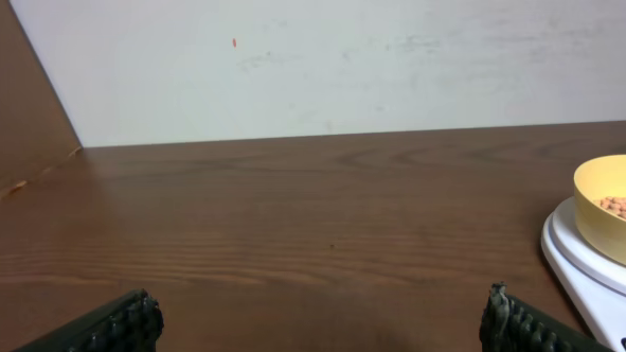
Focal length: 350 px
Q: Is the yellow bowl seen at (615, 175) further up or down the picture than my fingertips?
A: up
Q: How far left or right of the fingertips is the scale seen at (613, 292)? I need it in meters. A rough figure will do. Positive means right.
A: +0.22
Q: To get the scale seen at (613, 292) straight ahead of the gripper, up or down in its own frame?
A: down
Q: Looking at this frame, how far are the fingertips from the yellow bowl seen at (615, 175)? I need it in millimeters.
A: 344
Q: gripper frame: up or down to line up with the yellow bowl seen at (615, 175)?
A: down
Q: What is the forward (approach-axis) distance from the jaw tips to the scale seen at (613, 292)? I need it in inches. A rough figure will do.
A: 5
